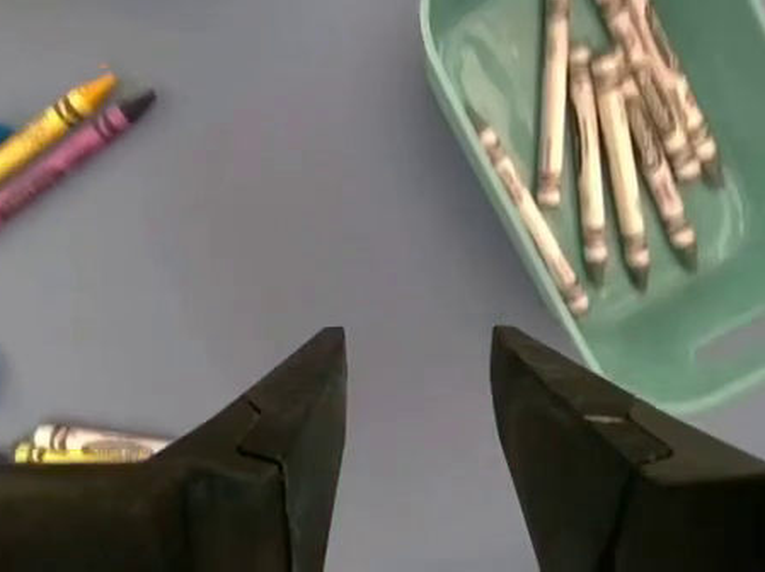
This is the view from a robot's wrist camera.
Q1. From the gripper camera's point of view, where exactly is the purple crayon? Please answer with x, y, z in millimeters using the axes x right, y down, z forward.
A1. (-91, -51, 200)

